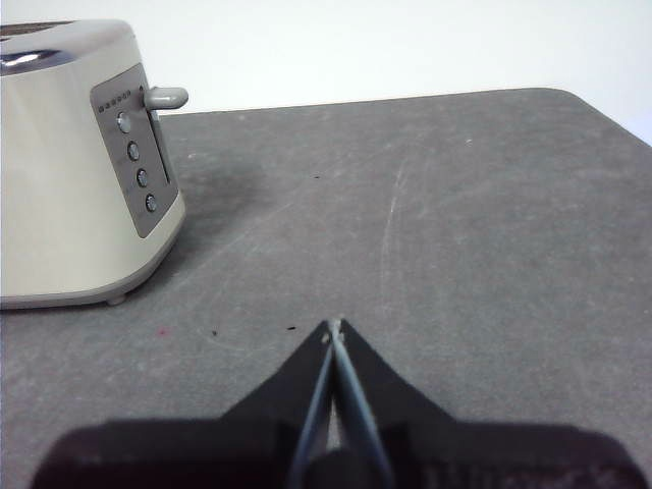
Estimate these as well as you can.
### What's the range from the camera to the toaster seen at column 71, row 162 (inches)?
11.2 in

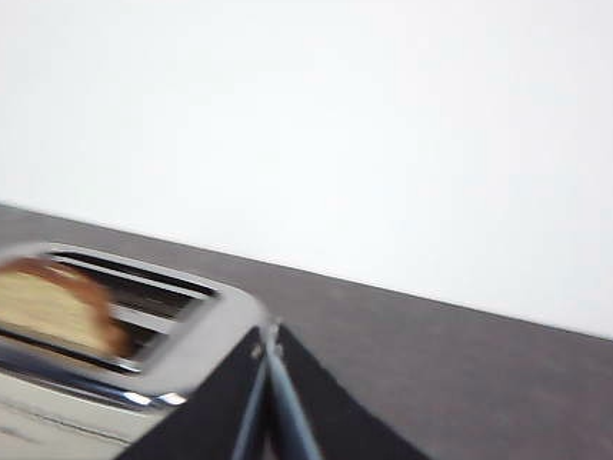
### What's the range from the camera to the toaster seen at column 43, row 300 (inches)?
16.5 in

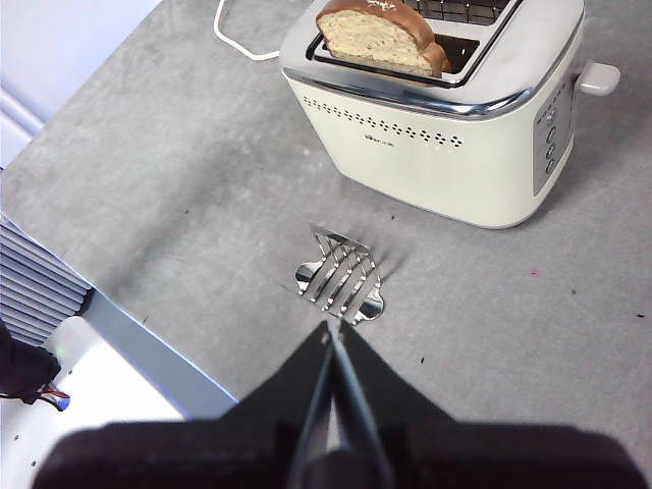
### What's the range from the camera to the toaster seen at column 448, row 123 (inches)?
13.3 in

